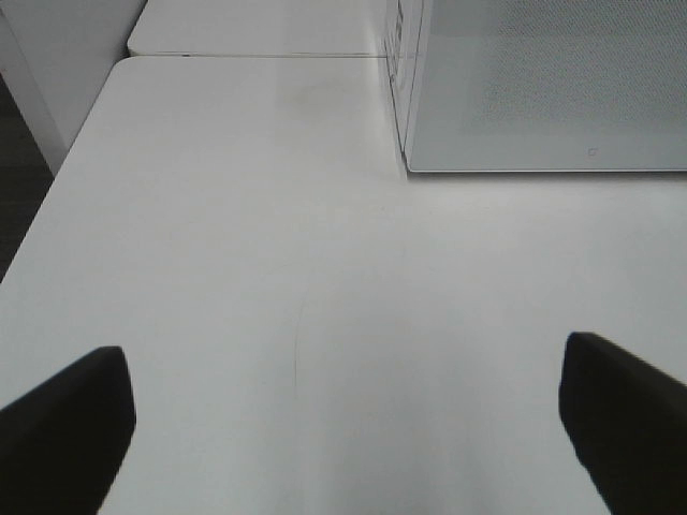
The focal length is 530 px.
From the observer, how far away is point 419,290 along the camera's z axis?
450 mm

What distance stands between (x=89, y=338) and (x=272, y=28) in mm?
508

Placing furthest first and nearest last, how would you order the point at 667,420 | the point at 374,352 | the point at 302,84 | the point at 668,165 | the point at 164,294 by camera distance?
the point at 302,84
the point at 668,165
the point at 164,294
the point at 374,352
the point at 667,420

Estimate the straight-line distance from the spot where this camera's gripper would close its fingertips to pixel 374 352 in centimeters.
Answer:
29.6

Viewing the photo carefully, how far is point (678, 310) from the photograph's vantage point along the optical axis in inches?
17.35

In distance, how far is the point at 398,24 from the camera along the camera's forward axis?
0.561 m

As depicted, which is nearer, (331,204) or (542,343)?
(542,343)

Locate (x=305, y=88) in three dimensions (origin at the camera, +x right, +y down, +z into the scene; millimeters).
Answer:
(-45, -179, 653)

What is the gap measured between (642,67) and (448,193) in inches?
7.67

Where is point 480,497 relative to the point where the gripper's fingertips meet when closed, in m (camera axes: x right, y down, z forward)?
(0.089, 0.136, 0.221)

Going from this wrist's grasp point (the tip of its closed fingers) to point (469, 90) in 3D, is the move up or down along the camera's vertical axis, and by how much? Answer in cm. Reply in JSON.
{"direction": "up", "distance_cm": 15.6}

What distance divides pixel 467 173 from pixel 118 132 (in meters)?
0.382

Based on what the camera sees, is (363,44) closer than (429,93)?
No

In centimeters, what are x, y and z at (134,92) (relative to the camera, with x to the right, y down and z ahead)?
(-24.9, -17.0, 64.1)

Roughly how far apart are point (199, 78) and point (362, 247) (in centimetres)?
33.6

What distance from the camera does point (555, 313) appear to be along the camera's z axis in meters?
0.436

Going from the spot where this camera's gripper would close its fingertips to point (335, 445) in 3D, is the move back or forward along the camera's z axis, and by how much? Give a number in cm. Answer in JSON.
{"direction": "forward", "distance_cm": 24.1}

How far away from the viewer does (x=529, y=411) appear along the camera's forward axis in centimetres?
38.1

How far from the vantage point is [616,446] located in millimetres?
100

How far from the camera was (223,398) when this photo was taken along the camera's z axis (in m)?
0.383

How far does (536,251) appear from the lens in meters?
0.481

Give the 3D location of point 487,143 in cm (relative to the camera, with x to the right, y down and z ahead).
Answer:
(14.0, -8.7, 50.8)

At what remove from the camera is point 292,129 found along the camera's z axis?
0.599m

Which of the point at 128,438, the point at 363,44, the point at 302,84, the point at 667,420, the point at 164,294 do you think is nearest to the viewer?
the point at 667,420

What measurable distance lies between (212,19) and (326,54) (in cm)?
18.8

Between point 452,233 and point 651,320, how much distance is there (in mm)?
174

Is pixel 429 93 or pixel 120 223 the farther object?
pixel 120 223
